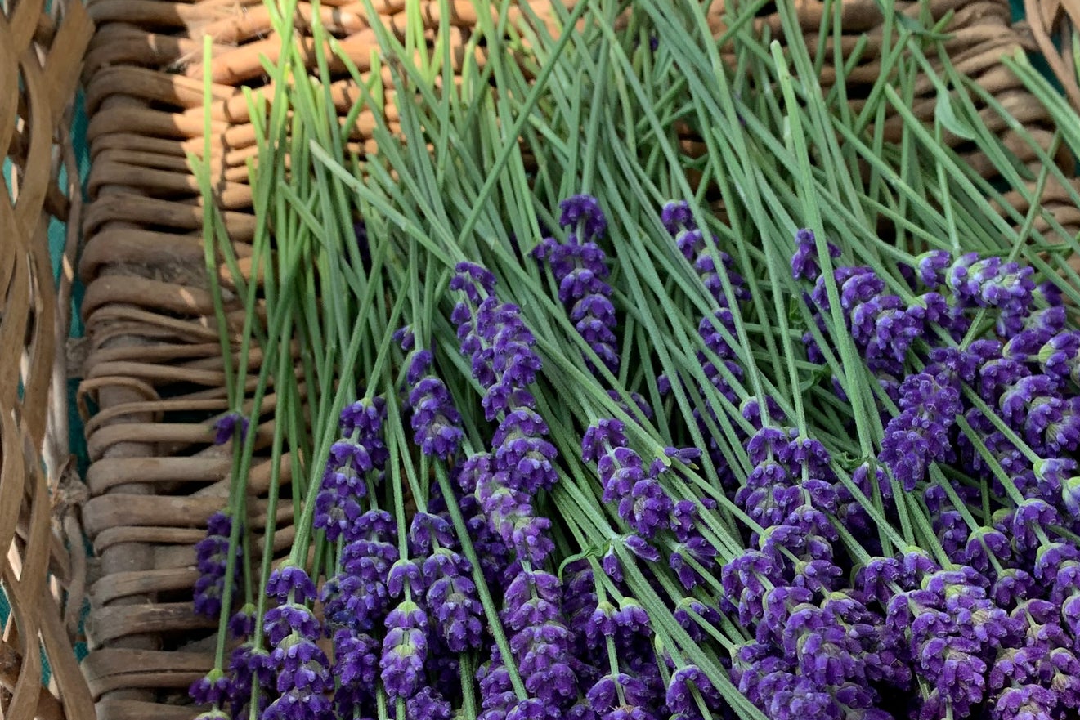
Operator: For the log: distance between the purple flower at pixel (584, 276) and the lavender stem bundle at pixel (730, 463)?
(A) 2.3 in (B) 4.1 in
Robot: (A) 2.3 in
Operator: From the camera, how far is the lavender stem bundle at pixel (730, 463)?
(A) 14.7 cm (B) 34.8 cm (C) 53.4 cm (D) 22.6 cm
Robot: (C) 53.4 cm
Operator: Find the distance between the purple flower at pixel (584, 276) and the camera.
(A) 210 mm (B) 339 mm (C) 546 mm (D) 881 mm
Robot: (C) 546 mm
